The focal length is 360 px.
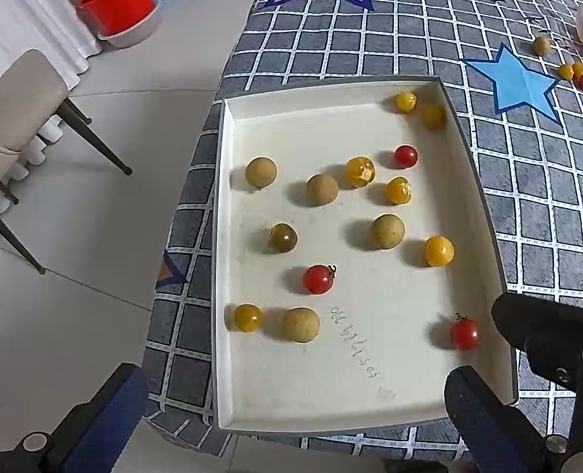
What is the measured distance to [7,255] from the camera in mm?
1068

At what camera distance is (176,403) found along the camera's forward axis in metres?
0.253

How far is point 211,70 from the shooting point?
3.926 feet

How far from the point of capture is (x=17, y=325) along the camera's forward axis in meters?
0.946

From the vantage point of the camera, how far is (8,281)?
102.2 centimetres

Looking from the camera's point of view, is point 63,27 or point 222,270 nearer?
point 222,270

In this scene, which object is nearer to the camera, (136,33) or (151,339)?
(151,339)

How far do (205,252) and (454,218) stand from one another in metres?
0.211

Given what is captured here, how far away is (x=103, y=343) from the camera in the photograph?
87.2 cm

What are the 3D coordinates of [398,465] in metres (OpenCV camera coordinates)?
(0.218, 0.462, 0.593)

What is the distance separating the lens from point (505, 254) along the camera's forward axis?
259 millimetres

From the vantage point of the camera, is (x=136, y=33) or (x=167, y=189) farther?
(x=136, y=33)

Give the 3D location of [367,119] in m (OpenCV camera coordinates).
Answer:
(0.072, -0.113, 0.325)

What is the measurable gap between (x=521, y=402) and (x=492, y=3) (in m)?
0.526

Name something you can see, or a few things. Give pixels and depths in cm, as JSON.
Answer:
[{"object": "checked tablecloth", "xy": [580, 228], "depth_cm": 25.4}, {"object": "cream tray", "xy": [488, 239], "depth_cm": 24.1}]

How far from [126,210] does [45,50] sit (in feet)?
3.071

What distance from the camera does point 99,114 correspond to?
1.226 m

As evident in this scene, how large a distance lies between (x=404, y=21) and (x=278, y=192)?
291 mm
